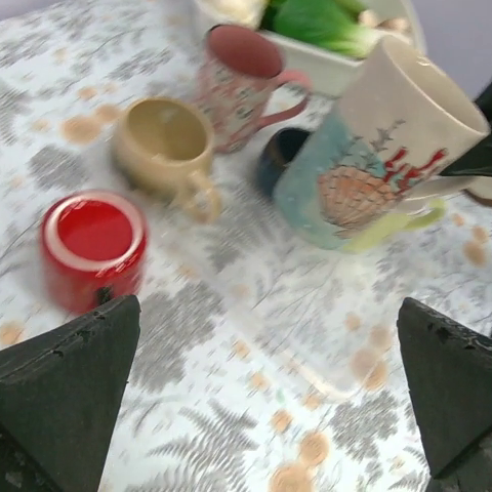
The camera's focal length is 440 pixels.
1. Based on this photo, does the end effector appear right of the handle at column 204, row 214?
Yes.
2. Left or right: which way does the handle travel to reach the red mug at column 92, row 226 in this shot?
left
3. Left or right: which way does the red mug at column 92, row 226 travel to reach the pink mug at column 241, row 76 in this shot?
right
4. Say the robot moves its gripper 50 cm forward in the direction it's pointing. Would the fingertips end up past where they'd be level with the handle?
Yes.
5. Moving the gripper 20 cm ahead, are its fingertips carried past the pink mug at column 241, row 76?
No.
